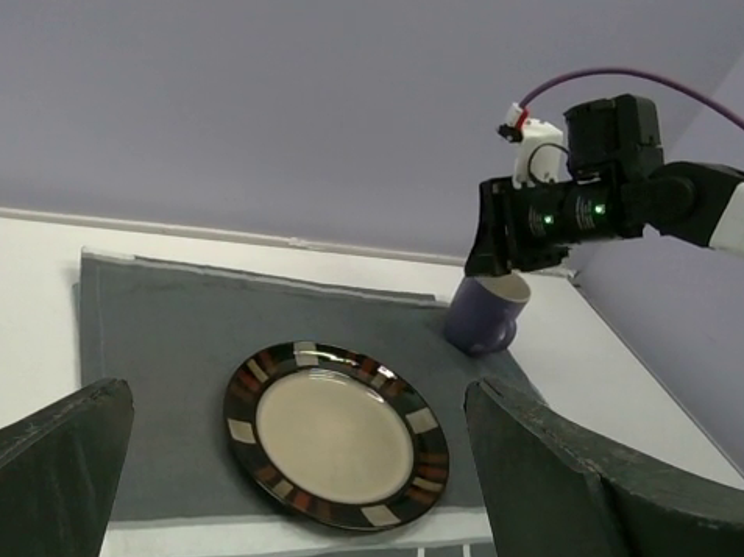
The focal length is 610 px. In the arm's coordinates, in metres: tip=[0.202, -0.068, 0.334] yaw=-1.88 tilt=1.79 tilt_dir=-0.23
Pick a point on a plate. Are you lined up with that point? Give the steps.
Plate: pixel (337, 434)
Going straight down, the gripper lands: below the image
Error right in the image ≈ 0.123 m
Error up in the image ≈ 0.284 m
Image right, in the arm's axes = (cos(yaw), sin(yaw)) = (cos(-1.88), sin(-1.88)) = (-0.304, -0.953)
Image up, in the arm's axes = (-sin(yaw), cos(yaw)) = (0.953, -0.304)
Move = error right × image right + error up × image up = 0.123 × (-0.304, -0.953) + 0.284 × (0.953, -0.304) = (0.233, -0.204) m
New position = tip + move = (0.202, -0.068) + (0.233, -0.204) = (0.435, -0.272) m
Length of the move = √(0.233² + (-0.204)²) = 0.310 m
Lined up (within 0.02 m)? 0.310 ≥ 0.02, so no
